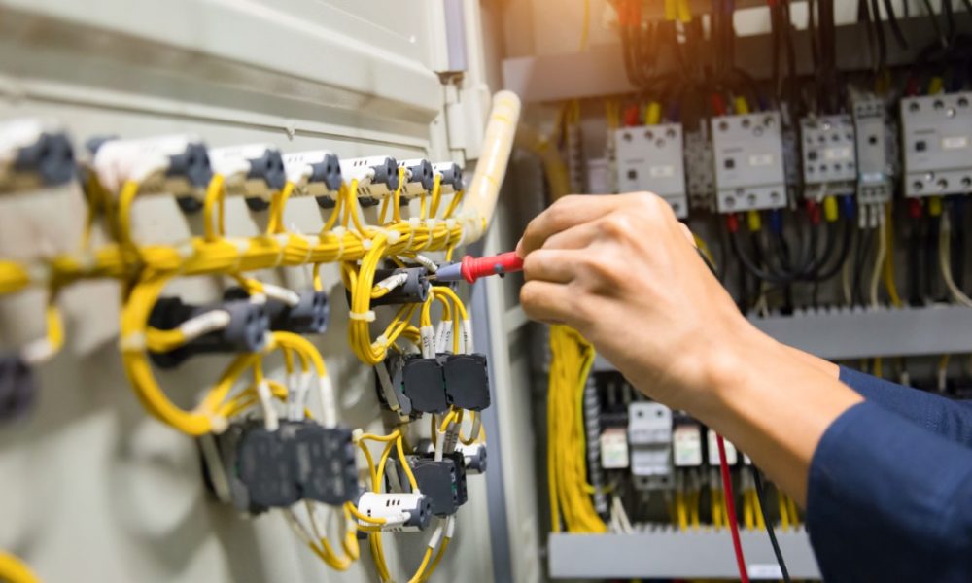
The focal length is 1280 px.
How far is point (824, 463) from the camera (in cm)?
72.5
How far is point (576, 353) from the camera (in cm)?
151.2
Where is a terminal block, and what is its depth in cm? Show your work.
Position in the image: (287, 464)
Endpoints: (221, 461), (357, 468)
Span in pixels = sqrt((357 - 221)**2 + (468 - 461)**2) = 136 px
Actual span ~ 7.6 cm
Distance = focal length * actual span / span in pixels = 1280 * 7.6 / 136 = 71.5 cm
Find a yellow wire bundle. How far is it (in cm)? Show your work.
Position in the image: (569, 434)
Endpoints: (565, 327), (572, 531)
Span in pixels = sqrt((572 - 565)**2 + (531 - 327)**2) = 204 px
Actual span ~ 24.6 cm
Distance = focal length * actual span / span in pixels = 1280 * 24.6 / 204 = 154.4 cm
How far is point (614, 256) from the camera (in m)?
0.774
